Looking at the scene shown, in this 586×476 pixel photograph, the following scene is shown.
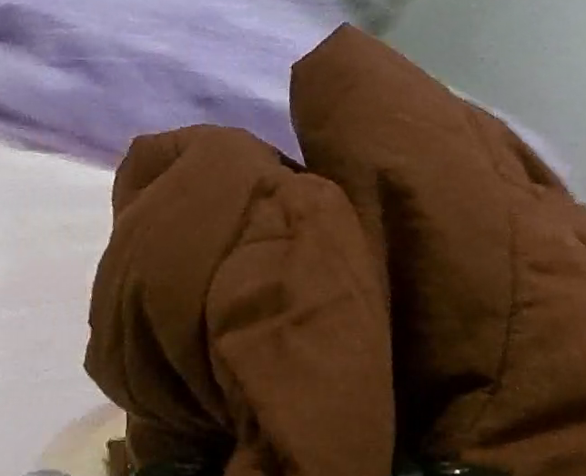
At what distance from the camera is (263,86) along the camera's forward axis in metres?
0.68

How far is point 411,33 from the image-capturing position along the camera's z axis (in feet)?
8.33

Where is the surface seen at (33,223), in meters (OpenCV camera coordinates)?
(-0.169, -0.010, 0.418)

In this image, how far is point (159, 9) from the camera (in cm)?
71.0

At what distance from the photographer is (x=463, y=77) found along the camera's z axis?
2.25 m

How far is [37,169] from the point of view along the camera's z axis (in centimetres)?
47.7

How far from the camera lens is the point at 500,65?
2112 mm

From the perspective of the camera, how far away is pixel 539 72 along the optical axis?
196.7 cm

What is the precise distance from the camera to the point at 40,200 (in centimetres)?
44.5

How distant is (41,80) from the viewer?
20.27 inches
